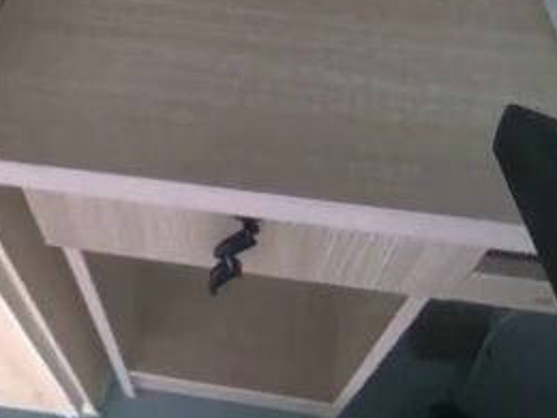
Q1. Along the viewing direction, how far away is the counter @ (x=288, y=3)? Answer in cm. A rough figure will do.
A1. Approximately 41 centimeters.

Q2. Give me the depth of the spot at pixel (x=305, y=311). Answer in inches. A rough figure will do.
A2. 35 inches from the camera.

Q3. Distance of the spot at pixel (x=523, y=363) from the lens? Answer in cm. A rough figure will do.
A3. The depth is 100 centimeters.

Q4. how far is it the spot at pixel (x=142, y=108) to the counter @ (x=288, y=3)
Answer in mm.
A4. 113 millimeters or so.

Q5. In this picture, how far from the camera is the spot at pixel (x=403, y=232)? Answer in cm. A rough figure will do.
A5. It's 37 centimeters away.

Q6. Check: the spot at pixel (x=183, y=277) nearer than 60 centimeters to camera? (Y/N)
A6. N

